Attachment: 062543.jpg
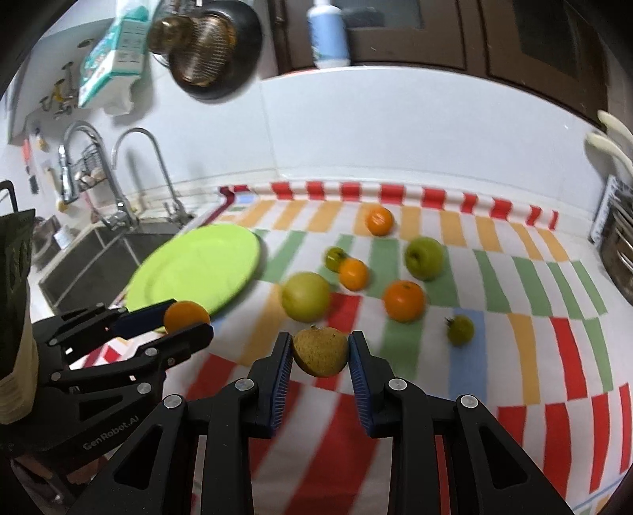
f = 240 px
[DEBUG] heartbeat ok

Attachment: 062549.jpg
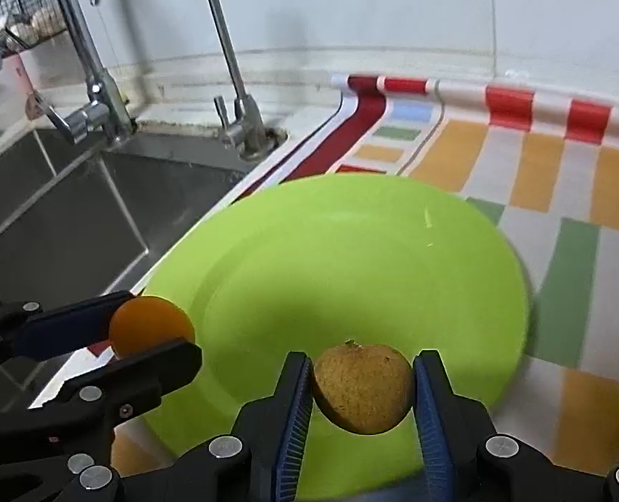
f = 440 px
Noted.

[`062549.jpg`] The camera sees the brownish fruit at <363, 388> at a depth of 10.5 centimeters.
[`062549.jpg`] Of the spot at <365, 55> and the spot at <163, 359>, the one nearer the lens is the spot at <163, 359>.
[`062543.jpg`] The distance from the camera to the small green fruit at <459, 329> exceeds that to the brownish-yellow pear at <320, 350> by 8.5 centimeters.
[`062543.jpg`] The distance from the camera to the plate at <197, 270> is 32.5 centimeters.
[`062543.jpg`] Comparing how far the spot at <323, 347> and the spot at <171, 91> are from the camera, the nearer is the spot at <323, 347>.
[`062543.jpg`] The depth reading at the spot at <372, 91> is 30.6 centimeters.
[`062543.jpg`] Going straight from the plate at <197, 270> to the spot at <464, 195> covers 44.5 centimeters.
